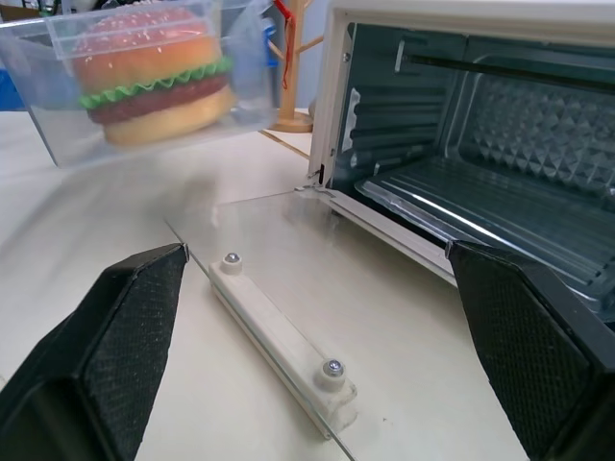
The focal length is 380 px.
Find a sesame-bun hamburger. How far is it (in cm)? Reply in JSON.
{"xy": [159, 88], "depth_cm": 23.5}
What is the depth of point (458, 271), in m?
0.10
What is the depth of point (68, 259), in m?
0.29
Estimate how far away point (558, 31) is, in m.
0.19
